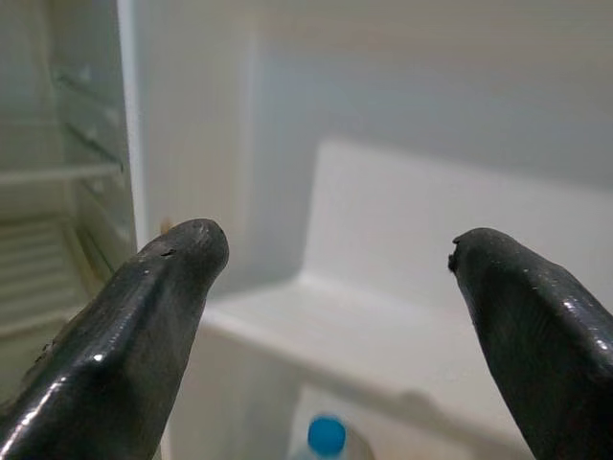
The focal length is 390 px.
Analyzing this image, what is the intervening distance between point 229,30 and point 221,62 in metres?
0.017

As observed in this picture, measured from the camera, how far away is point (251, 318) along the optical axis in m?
0.239

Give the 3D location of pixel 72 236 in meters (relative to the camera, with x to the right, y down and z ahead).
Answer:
(-0.339, 0.015, 0.560)

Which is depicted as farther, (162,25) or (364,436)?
(364,436)

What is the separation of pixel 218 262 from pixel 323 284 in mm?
180

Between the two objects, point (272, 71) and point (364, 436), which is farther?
point (364, 436)

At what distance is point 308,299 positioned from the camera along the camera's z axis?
0.257 m

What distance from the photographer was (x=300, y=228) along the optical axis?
267 millimetres

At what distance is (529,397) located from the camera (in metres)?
0.070

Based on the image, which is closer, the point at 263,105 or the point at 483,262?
the point at 483,262

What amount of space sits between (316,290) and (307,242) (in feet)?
0.110

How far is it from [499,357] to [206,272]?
0.065 metres

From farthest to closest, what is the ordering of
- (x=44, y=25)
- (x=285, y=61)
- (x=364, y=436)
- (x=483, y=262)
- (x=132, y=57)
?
1. (x=44, y=25)
2. (x=364, y=436)
3. (x=285, y=61)
4. (x=132, y=57)
5. (x=483, y=262)

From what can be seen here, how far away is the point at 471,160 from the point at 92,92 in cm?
39.6

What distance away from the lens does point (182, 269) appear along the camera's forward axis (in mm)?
76

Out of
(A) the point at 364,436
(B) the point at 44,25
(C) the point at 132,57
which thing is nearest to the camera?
(C) the point at 132,57

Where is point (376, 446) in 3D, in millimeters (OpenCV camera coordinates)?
(59, 184, 321)

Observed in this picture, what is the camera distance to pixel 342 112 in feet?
0.762

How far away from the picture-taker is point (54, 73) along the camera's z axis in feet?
1.690

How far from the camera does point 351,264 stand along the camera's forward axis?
266mm

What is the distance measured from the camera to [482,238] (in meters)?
0.090

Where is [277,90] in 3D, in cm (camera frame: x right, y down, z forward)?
(-1.7, -8.1, 23.3)

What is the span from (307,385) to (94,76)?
1.231 ft
